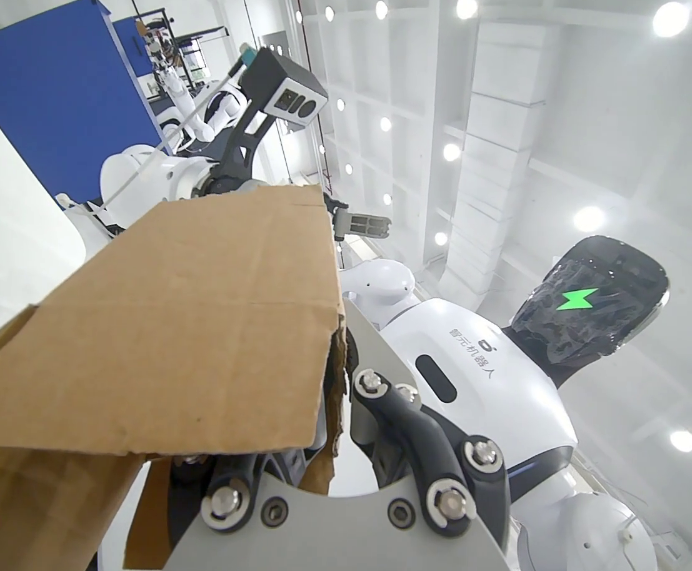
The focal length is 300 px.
camera depth of the point at x=437, y=226 - 547 cm
dist the point at x=350, y=59 to the point at x=437, y=226 - 350 cm
more distant: the point at x=325, y=340 or the point at x=658, y=181 - the point at x=658, y=181
the point at x=284, y=361 depth estimate - 6 cm
the point at x=372, y=339 vs the point at x=350, y=59 farther - the point at x=350, y=59
depth reading for the point at x=11, y=304 - 34 cm
